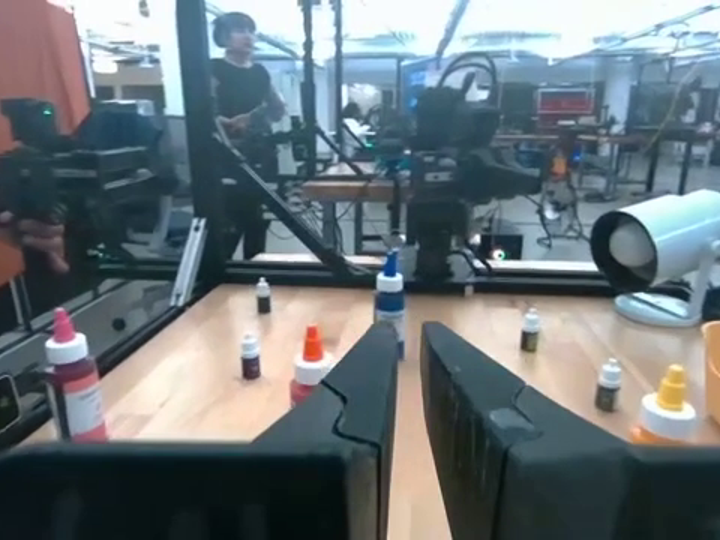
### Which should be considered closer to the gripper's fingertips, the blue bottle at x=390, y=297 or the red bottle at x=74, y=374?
the red bottle

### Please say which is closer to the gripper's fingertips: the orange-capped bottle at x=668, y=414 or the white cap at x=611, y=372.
the orange-capped bottle

